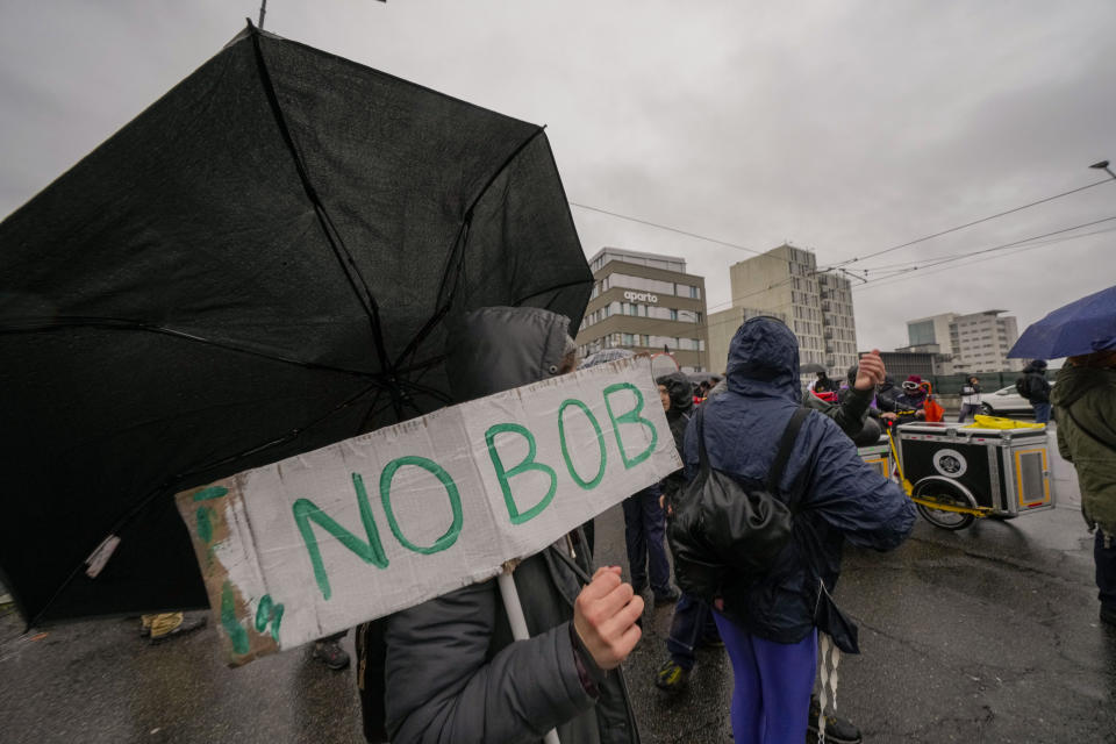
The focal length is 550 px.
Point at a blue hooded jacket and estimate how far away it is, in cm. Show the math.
Location: (803, 485)
Edges: (750, 320), (813, 627)
Span in pixels = √((813 − 750)² + (627 − 320)²) = 313 px
True span ≈ 81.7 cm
Distance = focal length × true span ÷ span in pixels = 550 × 81.7 ÷ 313 = 143.6 cm
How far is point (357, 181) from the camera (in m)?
0.950
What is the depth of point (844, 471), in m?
1.387
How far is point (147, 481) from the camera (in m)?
1.050
